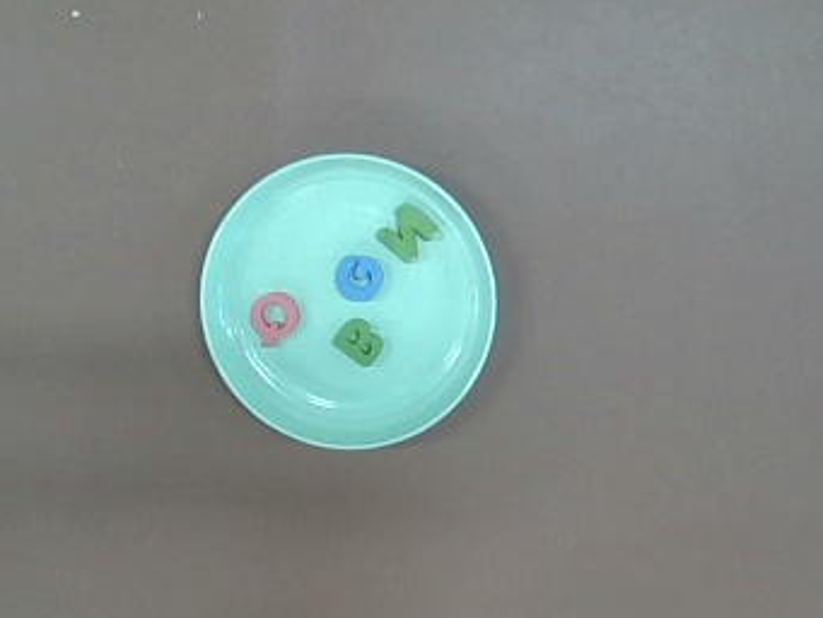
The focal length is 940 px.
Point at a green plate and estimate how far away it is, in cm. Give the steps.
Pixel: (351, 288)
Edge pixels: (201, 301), (495, 301)
Size in the image = 495 − 201 = 294 px
Real size ≈ 19.8 cm
Distance = focal length × real size / size in the image = 940 × 19.8 / 294 = 63.3 cm
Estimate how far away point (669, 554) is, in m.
0.69
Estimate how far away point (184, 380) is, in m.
0.67
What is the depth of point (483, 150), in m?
0.62
